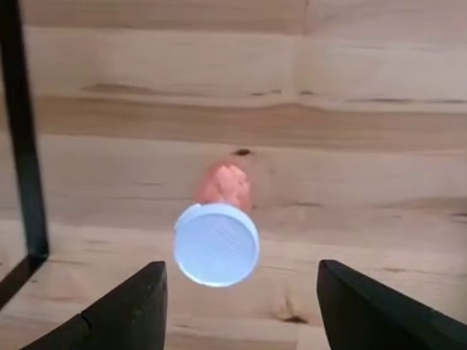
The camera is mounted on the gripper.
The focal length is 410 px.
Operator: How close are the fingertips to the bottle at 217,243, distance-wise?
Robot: 19 millimetres
